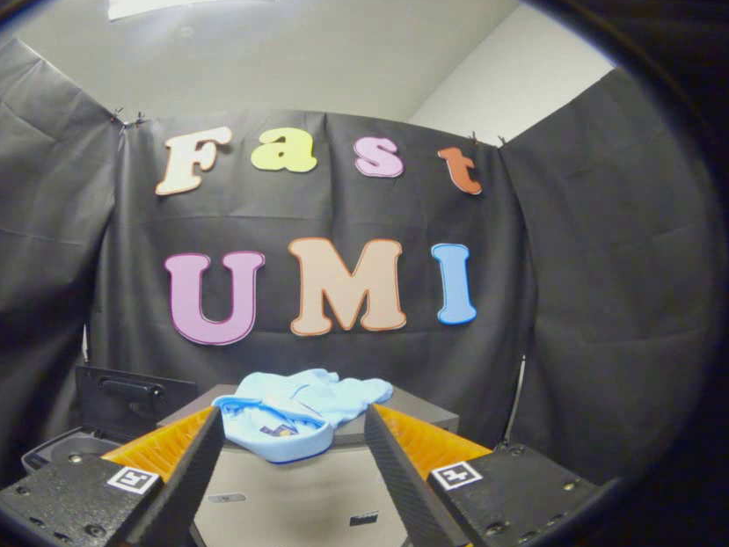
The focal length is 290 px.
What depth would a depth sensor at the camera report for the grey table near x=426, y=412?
347 mm
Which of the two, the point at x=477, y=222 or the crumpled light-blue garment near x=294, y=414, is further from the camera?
The point at x=477, y=222
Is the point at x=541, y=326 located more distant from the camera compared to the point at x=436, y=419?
Yes
